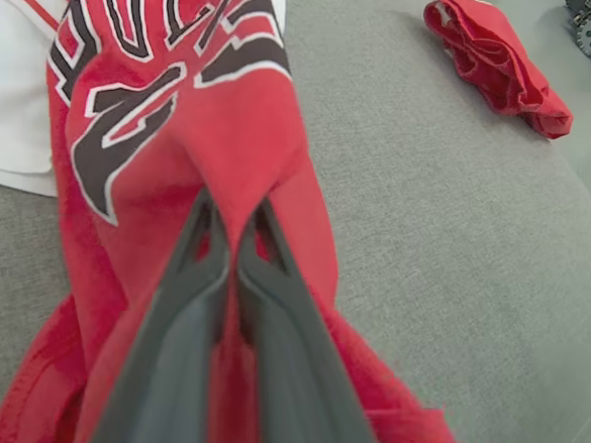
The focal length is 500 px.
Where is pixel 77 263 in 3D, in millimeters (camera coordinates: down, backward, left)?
(16, -170, 78)

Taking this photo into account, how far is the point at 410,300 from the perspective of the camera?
28.8cm

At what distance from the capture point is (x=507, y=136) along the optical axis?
479 millimetres

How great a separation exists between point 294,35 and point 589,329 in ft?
1.01

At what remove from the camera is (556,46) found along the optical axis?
98.95 inches

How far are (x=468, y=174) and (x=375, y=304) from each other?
0.567 ft

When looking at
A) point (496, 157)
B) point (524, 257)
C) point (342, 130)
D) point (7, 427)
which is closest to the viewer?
point (7, 427)

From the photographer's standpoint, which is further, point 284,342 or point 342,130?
point 342,130

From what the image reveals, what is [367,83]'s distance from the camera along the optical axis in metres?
0.38

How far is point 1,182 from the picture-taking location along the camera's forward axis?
6.96 inches

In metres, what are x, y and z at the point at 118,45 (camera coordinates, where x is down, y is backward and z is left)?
(-0.075, -0.198, 0.075)

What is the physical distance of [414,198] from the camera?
33.5 cm

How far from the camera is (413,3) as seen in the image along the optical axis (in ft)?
1.78

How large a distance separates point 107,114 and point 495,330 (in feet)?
0.87

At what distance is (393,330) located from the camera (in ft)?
0.89

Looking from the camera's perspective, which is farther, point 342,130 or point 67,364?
point 342,130

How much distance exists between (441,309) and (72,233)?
0.21 meters
